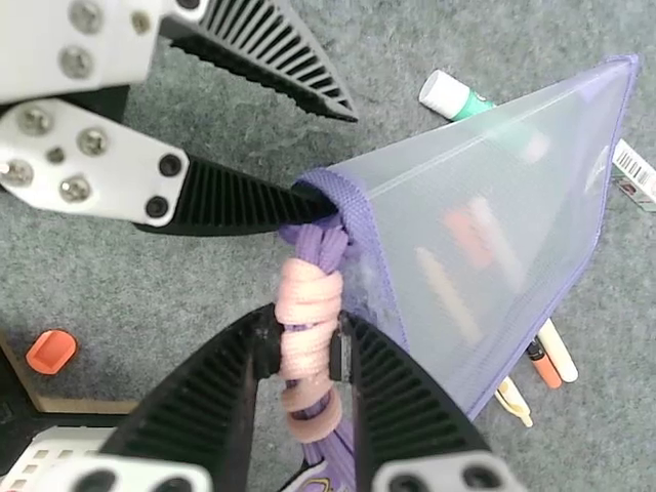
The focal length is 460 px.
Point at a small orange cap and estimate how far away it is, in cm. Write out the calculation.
Pixel: (50, 352)
Endpoints: (37, 337), (64, 365)
Span in the image = √((64 − 37)² + (365 − 337)²) = 39 px
Physical span ≈ 1.9 cm
Depth = focal length × physical span ÷ span in the image = 460 × 1.9 ÷ 39 = 22.4 cm
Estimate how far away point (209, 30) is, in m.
0.118
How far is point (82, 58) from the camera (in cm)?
8.9
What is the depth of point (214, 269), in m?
0.253
